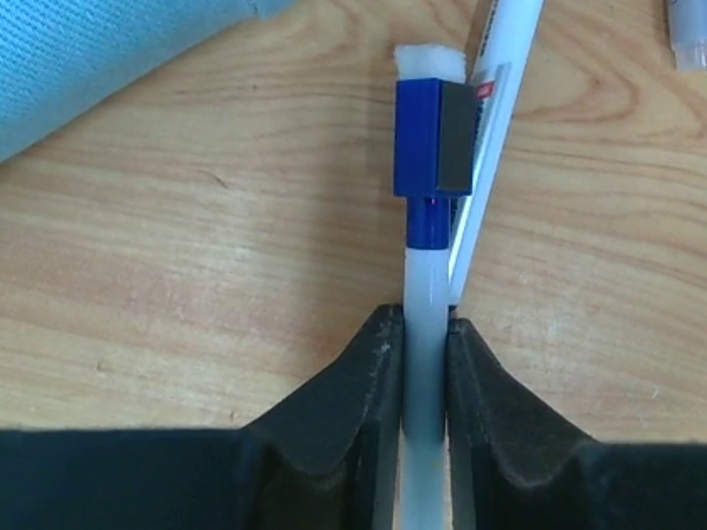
Q: Depth to the spot at (x=176, y=117), please. In m, please. Format: JSON
A: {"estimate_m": 0.145}
Q: I'd like the distance from the camera to the spot at (x=584, y=193). In m, please. Format: JSON
A: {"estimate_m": 0.147}
Q: What depth would a depth sensor at the camera report for the spot at (x=9, y=306) in m? Format: JSON
A: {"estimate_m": 0.152}
Q: distance camera the spot at (x=431, y=179)
In m, please. Format: JSON
A: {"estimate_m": 0.124}
Q: What's the camera depth reading for the spot at (x=232, y=152) in m? Format: JSON
A: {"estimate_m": 0.146}
Q: The spot at (x=232, y=152) from the spot at (x=176, y=117), distance in m? Format: JSON
A: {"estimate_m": 0.014}
